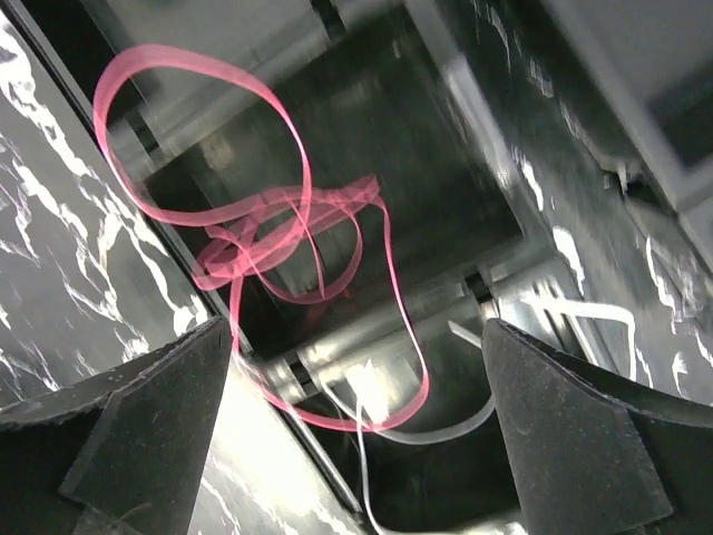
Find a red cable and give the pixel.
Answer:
(262,217)

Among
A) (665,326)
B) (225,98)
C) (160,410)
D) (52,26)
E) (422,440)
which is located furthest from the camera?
(422,440)

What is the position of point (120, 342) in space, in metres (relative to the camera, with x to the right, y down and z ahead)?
(-0.169, 0.049, 0.304)

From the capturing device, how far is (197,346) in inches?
4.71

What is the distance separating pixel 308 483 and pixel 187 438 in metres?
0.23

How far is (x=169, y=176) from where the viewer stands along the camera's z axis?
20.6cm

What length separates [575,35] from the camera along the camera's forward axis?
0.15 meters

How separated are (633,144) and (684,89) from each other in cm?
4.9

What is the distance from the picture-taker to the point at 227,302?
234 millimetres

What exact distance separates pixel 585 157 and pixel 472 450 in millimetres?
184

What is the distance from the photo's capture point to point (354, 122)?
24.0 cm

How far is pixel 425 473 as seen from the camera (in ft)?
0.88

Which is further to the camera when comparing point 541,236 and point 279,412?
point 279,412

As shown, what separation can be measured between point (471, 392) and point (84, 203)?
0.28 metres

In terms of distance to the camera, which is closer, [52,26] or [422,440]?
[52,26]

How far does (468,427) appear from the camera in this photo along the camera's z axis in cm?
28.4

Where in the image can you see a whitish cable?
[451, 429]

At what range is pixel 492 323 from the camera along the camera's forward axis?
14.0 centimetres

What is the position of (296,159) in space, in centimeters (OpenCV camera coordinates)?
(-3.7, -6.4, 24.9)
